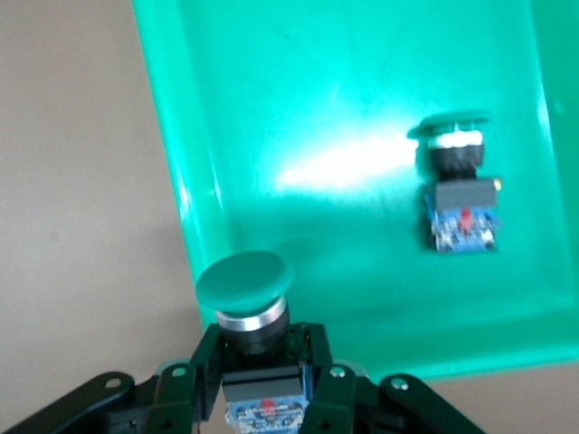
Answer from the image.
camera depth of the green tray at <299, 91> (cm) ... 22.6
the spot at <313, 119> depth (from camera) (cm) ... 22.7
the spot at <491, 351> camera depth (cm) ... 20.7
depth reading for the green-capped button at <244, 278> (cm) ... 13.9
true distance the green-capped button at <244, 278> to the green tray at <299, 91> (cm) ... 13.9
